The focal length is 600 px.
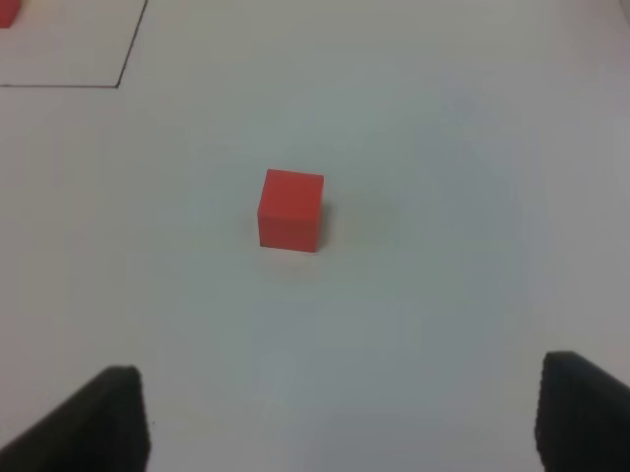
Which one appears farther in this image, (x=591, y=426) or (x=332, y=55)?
(x=332, y=55)

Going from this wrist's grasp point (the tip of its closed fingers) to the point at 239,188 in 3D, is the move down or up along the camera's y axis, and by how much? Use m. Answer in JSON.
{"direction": "up", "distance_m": 0.067}

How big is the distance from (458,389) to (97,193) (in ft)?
0.947

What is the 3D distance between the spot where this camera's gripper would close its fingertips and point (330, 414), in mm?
240

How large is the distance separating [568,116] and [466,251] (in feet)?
0.592

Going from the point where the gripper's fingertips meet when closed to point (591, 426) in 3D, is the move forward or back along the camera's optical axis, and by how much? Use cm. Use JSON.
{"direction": "back", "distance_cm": 2.2}

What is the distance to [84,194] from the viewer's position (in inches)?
17.52

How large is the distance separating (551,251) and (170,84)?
341 millimetres

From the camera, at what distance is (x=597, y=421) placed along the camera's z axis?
9.6cm

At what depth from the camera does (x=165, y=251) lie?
16.39 inches

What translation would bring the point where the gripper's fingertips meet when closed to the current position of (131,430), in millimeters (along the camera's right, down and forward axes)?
(-36, 6, -9)

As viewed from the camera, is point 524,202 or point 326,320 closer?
point 326,320

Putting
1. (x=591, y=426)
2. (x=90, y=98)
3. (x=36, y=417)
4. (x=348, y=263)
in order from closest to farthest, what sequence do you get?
(x=591, y=426) < (x=36, y=417) < (x=348, y=263) < (x=90, y=98)

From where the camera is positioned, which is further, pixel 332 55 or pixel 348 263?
pixel 332 55

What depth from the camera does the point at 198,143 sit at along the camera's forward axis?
48.2 centimetres

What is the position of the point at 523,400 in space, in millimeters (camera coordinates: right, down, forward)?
(122, 97, 358)

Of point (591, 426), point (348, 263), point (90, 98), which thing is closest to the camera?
point (591, 426)

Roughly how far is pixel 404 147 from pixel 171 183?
18.6cm

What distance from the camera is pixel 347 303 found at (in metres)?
0.395

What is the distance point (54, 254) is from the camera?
0.412m

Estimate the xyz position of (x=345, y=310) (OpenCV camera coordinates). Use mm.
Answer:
(18, 48, 392)

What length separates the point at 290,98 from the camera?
1.702 feet

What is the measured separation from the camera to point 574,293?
1.330 ft

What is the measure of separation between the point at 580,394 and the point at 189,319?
0.311m

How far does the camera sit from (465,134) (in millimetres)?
498

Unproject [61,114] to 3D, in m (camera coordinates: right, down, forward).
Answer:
(-0.210, -0.101, 0.497)

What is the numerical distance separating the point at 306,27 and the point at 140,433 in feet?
1.728
